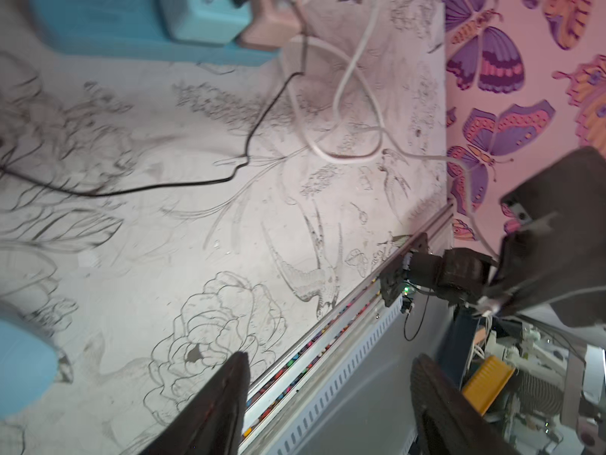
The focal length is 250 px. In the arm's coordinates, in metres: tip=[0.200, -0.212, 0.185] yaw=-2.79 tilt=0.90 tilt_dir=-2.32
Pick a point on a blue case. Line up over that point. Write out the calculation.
Blue case: at (83, 27)
Spot straight below the gripper: (173, 272)
Gap right in the image: about -0.046 m
Gap up in the image: about 0.147 m
Image right, in the arm's axes = (cos(yaw), sin(yaw)) = (cos(-2.79), sin(-2.79)) = (-0.939, -0.344)
Image up, in the arm's axes = (-sin(yaw), cos(yaw)) = (0.344, -0.939)
Move = gap right * image right + gap up * image up = -0.046 * (-0.939, -0.344) + 0.147 * (0.344, -0.939) = (0.094, -0.122) m
New position = tip + move = (0.200, -0.212) + (0.094, -0.122) = (0.294, -0.334) m
Length of the move = sqrt(0.094^2 + (-0.122)^2) = 0.154 m
Lined up already (within 0.02 m)? 0.154 >= 0.02, so no
